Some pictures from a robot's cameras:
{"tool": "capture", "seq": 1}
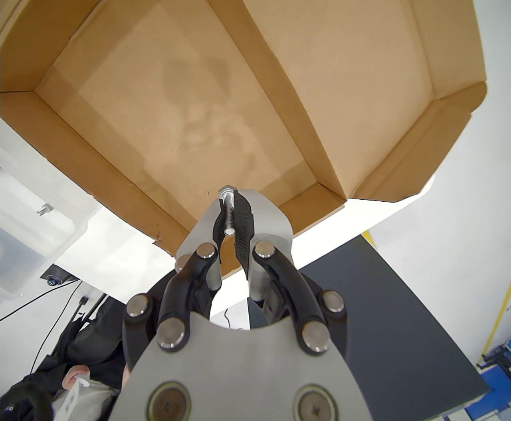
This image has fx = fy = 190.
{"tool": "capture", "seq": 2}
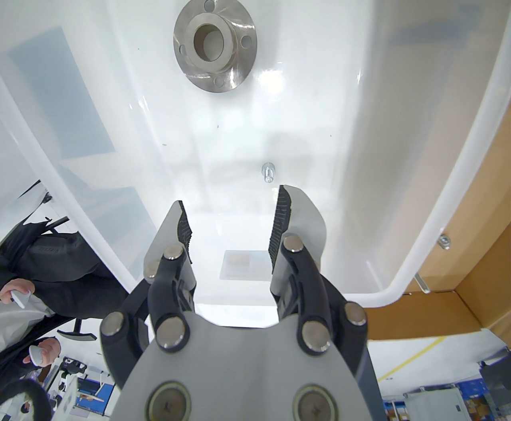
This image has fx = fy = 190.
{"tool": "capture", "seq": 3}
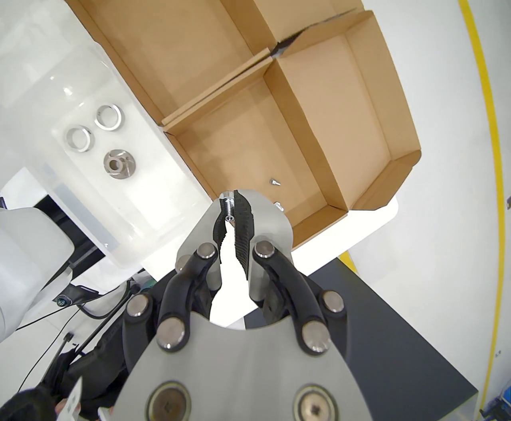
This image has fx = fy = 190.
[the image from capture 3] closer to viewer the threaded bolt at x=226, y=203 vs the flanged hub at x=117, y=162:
the threaded bolt
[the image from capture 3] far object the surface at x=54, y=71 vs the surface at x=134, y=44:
the surface at x=134, y=44
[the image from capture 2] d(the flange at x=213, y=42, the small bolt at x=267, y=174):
4in
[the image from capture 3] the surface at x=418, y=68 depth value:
42in
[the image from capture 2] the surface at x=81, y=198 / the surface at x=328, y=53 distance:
7in
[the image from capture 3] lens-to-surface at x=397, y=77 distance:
15in
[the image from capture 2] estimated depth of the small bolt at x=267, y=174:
7in
